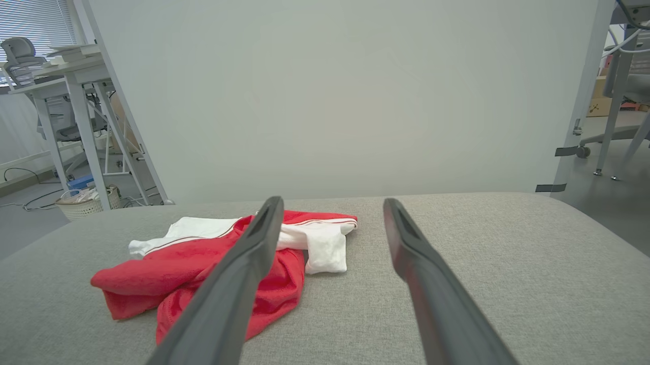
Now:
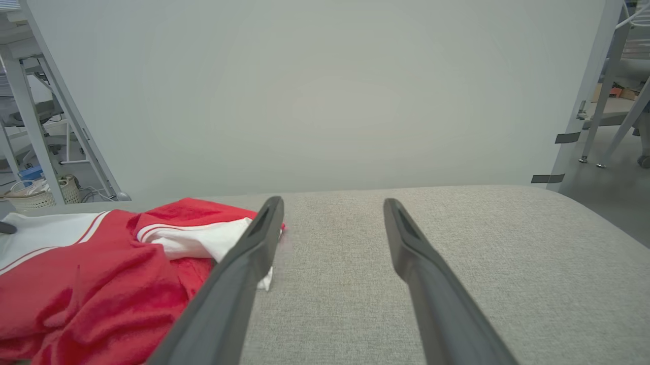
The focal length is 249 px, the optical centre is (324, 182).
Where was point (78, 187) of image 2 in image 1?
[119, 196]
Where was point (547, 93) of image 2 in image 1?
[544, 112]
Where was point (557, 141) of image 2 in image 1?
[557, 154]
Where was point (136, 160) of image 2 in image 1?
[183, 172]
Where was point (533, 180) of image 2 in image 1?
[537, 189]
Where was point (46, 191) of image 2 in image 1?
[93, 199]
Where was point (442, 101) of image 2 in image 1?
[451, 120]
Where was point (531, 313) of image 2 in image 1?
[515, 281]
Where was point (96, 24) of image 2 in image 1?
[160, 59]
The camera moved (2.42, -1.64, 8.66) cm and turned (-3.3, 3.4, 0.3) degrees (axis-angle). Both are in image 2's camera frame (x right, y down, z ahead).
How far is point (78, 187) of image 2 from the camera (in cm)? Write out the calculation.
In image 1: (119, 196)
Lens distortion: too large to triangulate
Depth by eye ≈ 130.4 cm
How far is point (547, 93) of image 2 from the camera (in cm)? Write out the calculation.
In image 1: (544, 112)
Lens distortion: too large to triangulate
Depth by eye ≈ 45.1 cm
